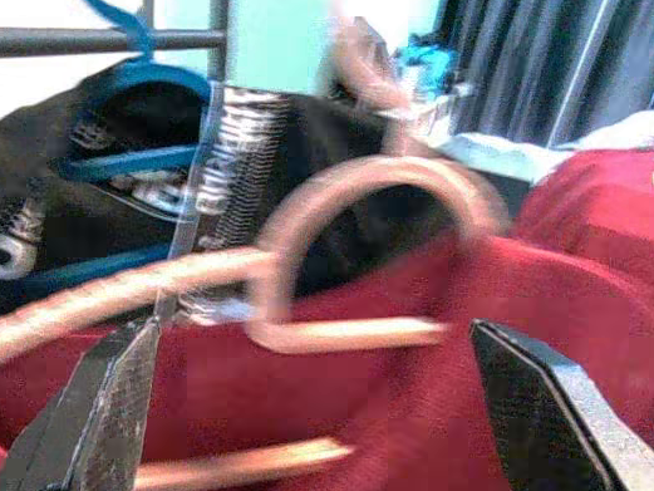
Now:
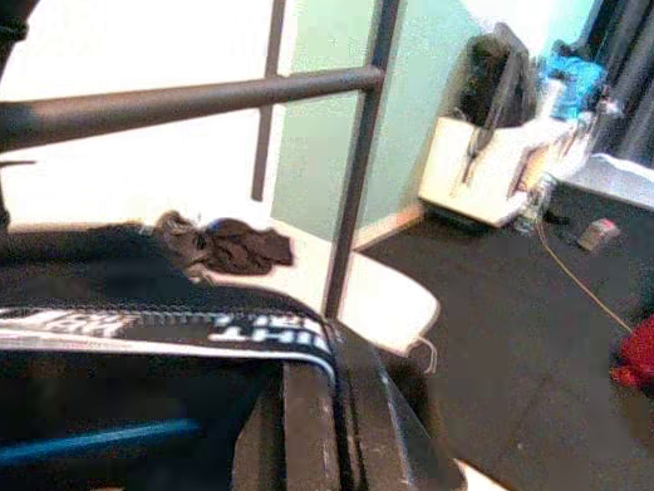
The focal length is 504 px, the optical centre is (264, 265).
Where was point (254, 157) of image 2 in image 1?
hidden
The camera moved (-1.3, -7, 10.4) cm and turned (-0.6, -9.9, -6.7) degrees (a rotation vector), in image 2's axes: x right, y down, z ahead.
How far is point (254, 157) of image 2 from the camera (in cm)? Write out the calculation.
Match in image 1: hidden, so can't triangulate
Estimated depth ≈ 118.7 cm
